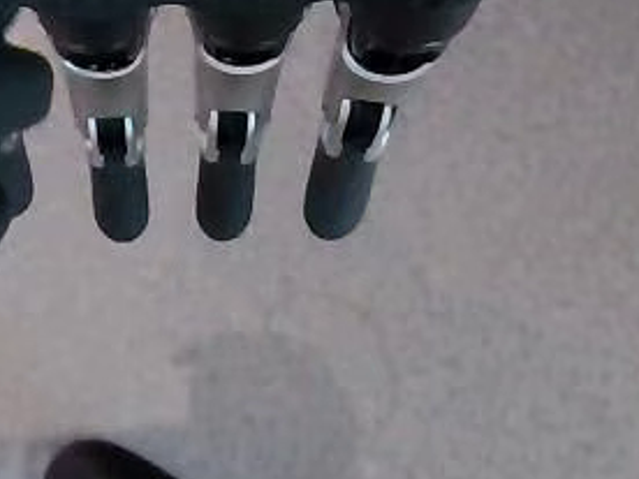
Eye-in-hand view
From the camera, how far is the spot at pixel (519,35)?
Roughly 61.3 centimetres.
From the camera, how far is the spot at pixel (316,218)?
Roughly 20.9 centimetres.
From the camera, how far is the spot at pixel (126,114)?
Roughly 16.2 centimetres.
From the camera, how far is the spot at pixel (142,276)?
Roughly 53.2 centimetres.
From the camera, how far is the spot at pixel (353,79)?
Roughly 15.1 centimetres.
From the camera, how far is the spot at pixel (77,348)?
Roughly 51.1 centimetres.
